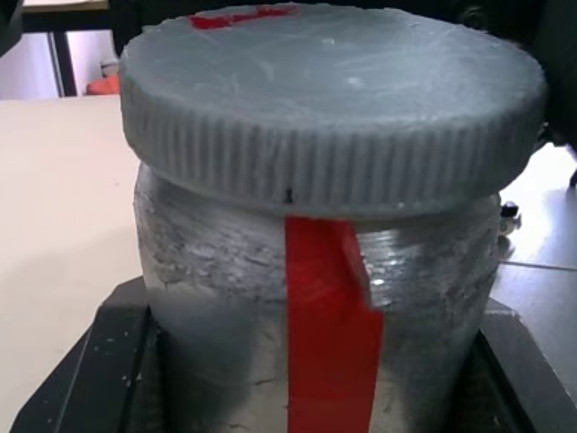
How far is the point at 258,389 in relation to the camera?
6.5 cm

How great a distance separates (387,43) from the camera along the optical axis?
2.87 inches

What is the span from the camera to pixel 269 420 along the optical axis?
67 mm

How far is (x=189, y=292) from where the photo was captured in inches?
2.54

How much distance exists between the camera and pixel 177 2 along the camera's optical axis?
0.346 feet

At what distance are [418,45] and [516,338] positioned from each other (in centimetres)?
3.8

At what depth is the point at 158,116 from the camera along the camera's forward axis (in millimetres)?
58

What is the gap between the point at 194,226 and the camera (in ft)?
0.203

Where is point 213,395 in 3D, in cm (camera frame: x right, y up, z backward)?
(-0.9, -2.1, -6.9)

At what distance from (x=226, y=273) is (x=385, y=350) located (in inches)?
0.74

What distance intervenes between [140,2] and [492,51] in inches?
2.52

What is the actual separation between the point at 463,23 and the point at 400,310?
49 millimetres

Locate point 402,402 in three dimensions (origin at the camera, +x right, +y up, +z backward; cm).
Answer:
(1.3, -2.1, -6.7)

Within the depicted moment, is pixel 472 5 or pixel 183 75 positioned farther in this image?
pixel 472 5

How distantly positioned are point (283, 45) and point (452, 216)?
1.13 inches

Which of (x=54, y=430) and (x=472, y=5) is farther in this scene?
(x=472, y=5)

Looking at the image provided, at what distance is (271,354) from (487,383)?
0.085 ft

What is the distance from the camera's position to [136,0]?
0.106 meters

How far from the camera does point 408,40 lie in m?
0.074

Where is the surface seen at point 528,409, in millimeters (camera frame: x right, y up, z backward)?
(25, -21, -63)
